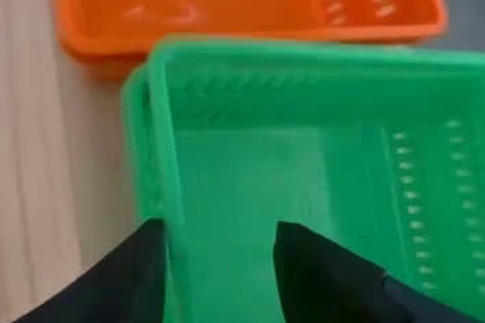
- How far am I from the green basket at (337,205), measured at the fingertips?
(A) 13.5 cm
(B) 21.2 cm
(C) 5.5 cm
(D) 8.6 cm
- A
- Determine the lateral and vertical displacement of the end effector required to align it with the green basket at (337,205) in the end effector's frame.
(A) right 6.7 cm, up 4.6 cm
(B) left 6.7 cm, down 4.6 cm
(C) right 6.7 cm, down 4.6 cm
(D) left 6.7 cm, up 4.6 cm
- C
